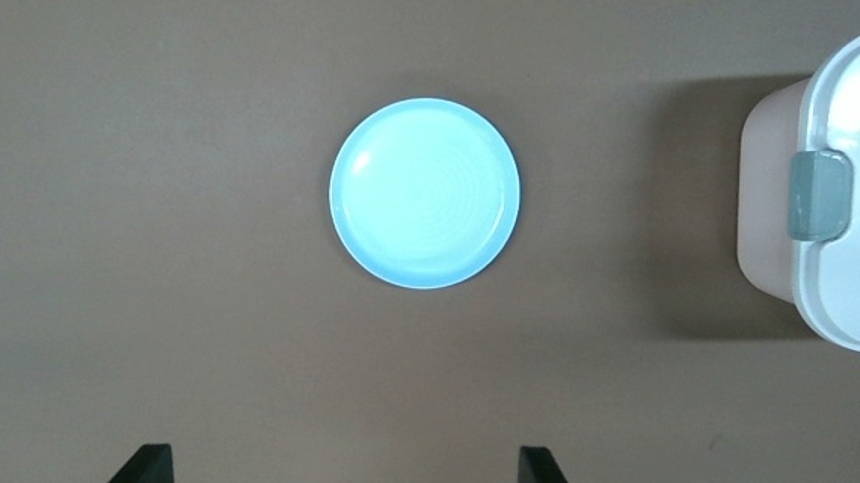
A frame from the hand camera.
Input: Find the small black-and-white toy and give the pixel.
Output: I can't find the small black-and-white toy in this picture.
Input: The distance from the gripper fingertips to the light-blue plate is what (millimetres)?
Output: 443 mm
